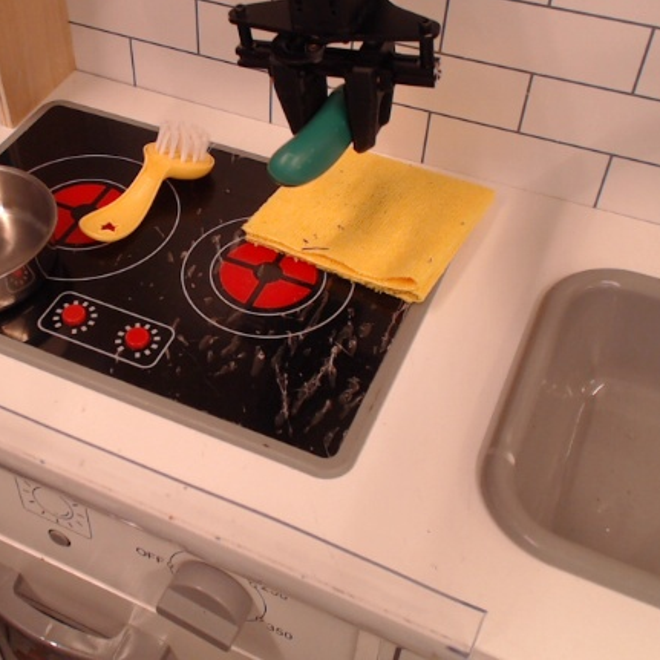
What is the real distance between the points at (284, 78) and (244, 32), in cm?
3.1
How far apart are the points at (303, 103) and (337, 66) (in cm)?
2.7
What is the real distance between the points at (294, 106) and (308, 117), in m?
0.01
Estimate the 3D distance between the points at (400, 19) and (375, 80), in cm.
2.9
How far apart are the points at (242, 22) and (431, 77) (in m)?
0.09
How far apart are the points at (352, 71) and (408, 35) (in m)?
0.03
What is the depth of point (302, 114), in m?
0.46
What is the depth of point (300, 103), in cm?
45.7
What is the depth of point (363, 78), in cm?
42.8
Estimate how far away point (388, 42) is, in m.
0.41
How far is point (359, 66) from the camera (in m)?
0.43
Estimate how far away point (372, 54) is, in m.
0.43
